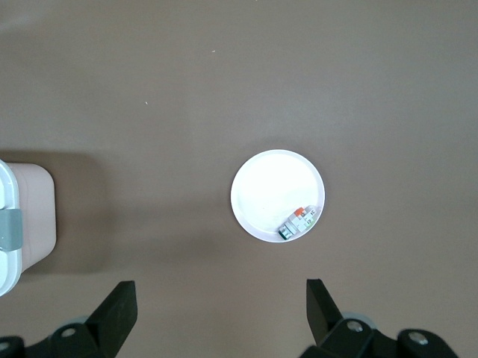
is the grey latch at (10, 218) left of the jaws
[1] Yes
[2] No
[1]

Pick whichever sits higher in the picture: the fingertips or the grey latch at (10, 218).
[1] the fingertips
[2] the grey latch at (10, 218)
[2]

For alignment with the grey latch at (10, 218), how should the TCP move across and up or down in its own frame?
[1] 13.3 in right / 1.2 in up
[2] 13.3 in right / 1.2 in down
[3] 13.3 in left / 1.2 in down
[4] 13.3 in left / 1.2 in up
[3]

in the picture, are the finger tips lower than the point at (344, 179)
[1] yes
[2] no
[1]

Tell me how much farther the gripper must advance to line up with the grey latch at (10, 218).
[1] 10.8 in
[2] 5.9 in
[1]

